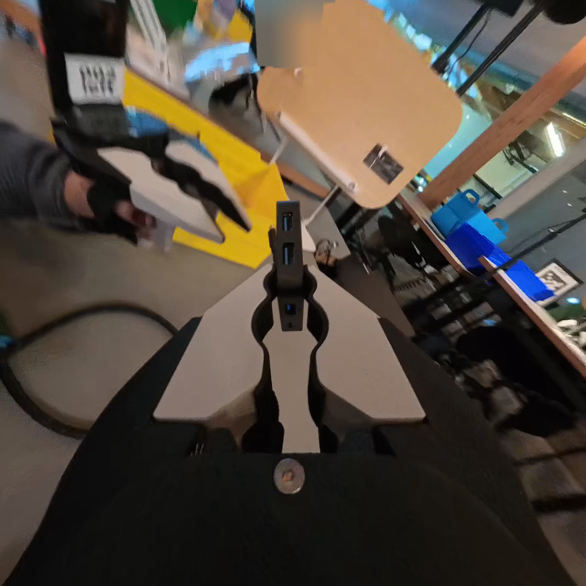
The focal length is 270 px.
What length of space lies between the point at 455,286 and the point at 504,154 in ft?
10.785

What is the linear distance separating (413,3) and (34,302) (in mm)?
7492

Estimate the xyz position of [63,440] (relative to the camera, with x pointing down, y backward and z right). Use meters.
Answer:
(0.108, -0.198, -0.169)

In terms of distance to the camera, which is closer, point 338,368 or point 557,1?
point 338,368

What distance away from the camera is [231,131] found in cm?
63.7

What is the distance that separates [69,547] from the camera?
44 millimetres

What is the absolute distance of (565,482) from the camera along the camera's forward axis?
247.9 centimetres

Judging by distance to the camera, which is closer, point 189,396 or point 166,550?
point 166,550

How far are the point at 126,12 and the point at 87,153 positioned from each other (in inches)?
3.74

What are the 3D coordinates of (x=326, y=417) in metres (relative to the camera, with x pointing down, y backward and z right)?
(0.034, -0.074, 0.009)

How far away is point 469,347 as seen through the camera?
1832 millimetres

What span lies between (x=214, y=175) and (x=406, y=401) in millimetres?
191

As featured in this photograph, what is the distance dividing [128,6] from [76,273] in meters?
0.226

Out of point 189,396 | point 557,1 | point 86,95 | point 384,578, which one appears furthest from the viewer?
point 557,1

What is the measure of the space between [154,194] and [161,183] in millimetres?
11

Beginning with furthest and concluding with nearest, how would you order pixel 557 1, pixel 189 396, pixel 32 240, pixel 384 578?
1. pixel 557 1
2. pixel 32 240
3. pixel 189 396
4. pixel 384 578

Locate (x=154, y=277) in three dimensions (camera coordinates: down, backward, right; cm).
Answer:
(-2.0, -32.8, -16.9)

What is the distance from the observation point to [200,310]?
0.339 metres

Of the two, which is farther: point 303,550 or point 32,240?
point 32,240

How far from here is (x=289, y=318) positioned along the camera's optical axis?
0.143 m

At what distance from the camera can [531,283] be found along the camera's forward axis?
153.3 cm

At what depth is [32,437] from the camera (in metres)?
0.189

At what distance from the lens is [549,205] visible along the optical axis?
10.029 feet
